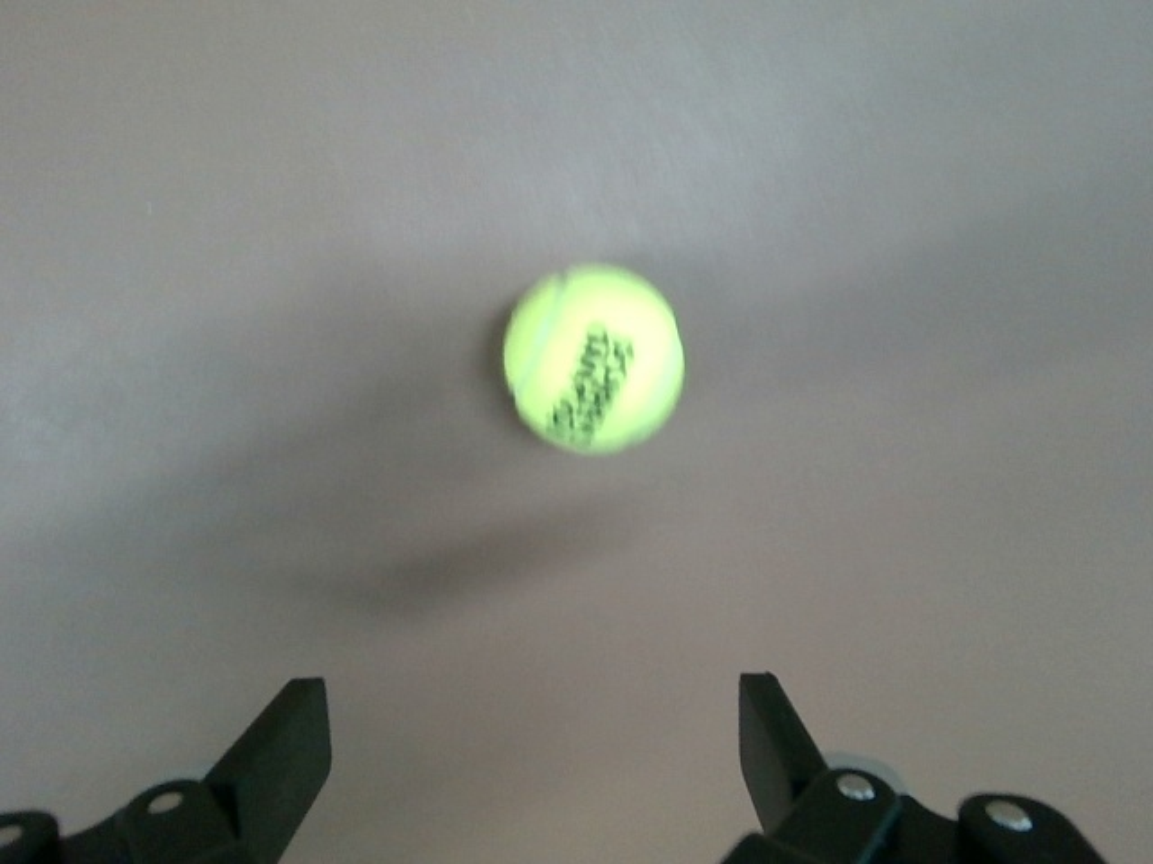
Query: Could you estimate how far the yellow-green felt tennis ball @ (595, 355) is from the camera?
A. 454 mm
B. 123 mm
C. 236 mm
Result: C. 236 mm
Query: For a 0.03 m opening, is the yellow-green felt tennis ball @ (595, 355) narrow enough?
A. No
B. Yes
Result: A. No
